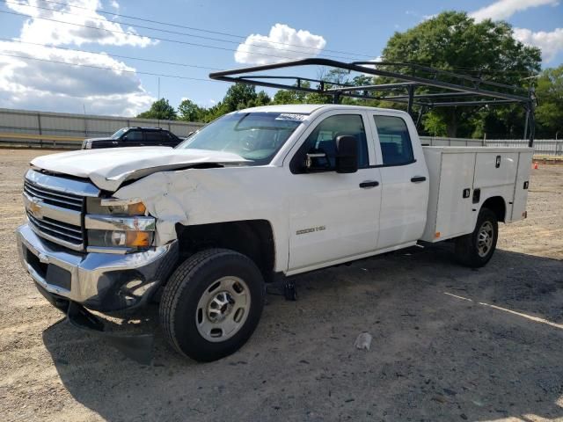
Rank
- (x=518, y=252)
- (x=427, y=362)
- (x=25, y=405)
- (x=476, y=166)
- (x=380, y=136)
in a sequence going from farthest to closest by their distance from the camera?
(x=518, y=252)
(x=476, y=166)
(x=380, y=136)
(x=427, y=362)
(x=25, y=405)

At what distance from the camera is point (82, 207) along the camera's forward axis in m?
3.16

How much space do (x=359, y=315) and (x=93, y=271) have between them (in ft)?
8.63

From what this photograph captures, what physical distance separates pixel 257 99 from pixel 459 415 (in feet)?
158

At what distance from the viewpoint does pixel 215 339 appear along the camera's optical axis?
3527mm

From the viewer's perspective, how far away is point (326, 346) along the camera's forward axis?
3.89m

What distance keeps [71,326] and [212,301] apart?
147 cm

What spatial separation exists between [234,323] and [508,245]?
5.97 metres

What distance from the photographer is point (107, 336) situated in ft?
10.5

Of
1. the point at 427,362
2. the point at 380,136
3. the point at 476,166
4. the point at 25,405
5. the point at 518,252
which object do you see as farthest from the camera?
the point at 518,252

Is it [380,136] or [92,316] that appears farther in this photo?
[380,136]

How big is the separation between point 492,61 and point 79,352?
52996 millimetres

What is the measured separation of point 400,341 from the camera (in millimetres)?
4031

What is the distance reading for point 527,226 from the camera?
9477 mm

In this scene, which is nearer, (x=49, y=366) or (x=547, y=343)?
(x=49, y=366)

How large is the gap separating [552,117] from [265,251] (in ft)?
214

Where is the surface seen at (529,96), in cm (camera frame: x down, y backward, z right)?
(-175, -698, 378)

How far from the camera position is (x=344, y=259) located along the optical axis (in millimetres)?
4594

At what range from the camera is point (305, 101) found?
24641 mm

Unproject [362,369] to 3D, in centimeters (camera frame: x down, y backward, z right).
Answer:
(123, -354, 63)

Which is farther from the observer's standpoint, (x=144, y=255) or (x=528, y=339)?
(x=528, y=339)

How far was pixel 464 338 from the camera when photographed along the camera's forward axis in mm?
4129

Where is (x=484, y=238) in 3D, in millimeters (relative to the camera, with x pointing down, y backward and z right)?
(387, -6398, 2834)
